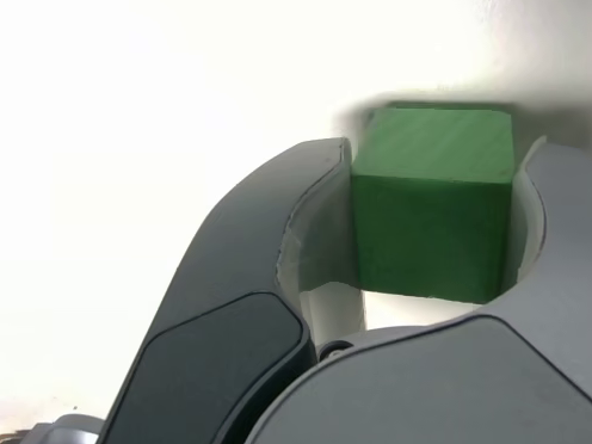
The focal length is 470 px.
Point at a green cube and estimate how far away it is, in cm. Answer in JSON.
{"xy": [433, 168], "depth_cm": 11.2}
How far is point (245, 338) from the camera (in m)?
0.068
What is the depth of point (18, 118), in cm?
19.7
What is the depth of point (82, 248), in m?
0.235
